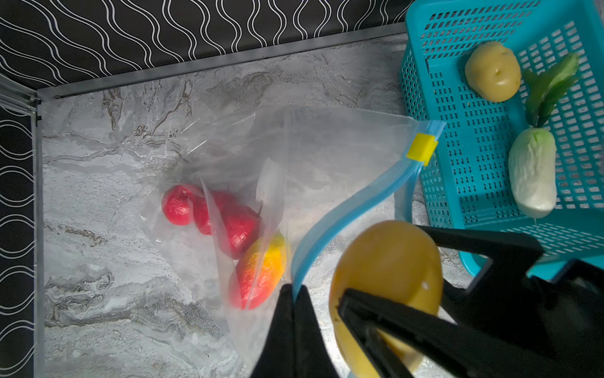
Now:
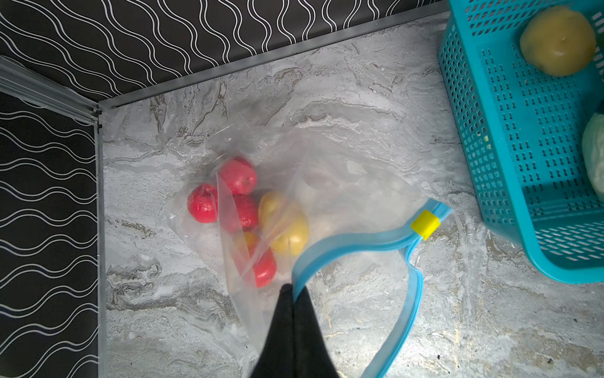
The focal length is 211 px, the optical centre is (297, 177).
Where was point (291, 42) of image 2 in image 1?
[261, 46]
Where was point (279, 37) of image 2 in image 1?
[249, 39]
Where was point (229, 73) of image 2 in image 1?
[195, 71]
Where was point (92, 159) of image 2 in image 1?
[29, 155]
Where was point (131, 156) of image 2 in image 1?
[78, 155]
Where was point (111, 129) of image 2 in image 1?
[53, 123]
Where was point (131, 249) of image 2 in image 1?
[76, 258]
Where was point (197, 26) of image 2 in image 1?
[160, 19]
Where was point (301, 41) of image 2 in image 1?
[272, 45]
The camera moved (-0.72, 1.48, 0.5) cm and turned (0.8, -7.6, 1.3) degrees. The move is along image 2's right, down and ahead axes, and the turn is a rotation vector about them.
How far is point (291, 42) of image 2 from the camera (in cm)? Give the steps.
Match in image 1: (261, 46)
Lens distortion: small, but non-square pixels can throw off triangulation
Estimated depth: about 42.4 cm
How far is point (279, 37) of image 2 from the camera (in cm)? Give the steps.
Match in image 1: (249, 39)
Lens distortion: small, but non-square pixels can throw off triangulation
Estimated depth: about 40.8 cm
